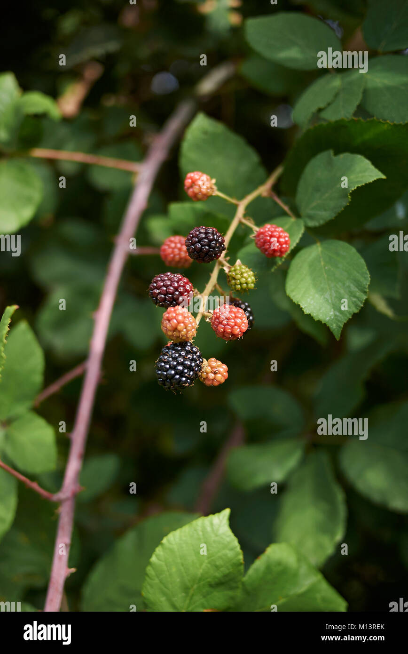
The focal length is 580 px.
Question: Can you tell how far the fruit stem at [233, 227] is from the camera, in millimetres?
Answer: That's 225 millimetres.

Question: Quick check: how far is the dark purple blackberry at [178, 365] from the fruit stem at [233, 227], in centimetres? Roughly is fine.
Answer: Looks like 6 centimetres.

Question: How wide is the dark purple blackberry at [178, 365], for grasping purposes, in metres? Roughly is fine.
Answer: Looks like 0.02 metres.

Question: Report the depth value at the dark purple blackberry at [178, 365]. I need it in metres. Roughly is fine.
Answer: Looks like 0.20 metres.

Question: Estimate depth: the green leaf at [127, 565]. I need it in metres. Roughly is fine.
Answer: I'd say 0.29 metres.

